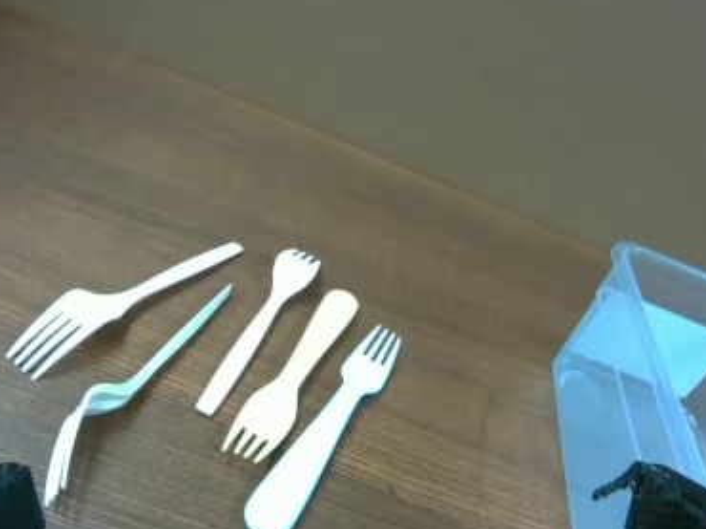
How far forward, along the gripper's axis, is the thin white handle located at [279, 501] from the tips of the jaws? No need to be exact. Approx. 5 inches.
Give me the range from the camera to the white fork located at [83, 310]. No need to be exact. Approx. 12 inches.
Along the gripper's pointing direction, how far is the fingertip plane from the white utensil located at [294, 270]? No need to be exact. Approx. 12 inches.
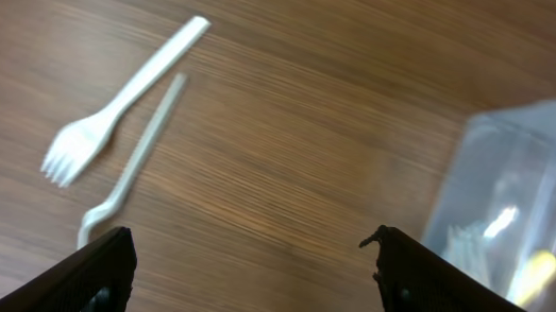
How far forward, along the gripper's axis, is the white fork located at [82, 137] from the tips of the jaws? No need to be exact. Approx. 6 inches.
Give me the range from the camera to the white utensil located at [107, 207]. No need to be exact. Approx. 10 inches.
Along the gripper's pointing direction, how far is the fingertip plane from the thin white handle located at [165, 57]? No need to be exact. Approx. 8 inches.
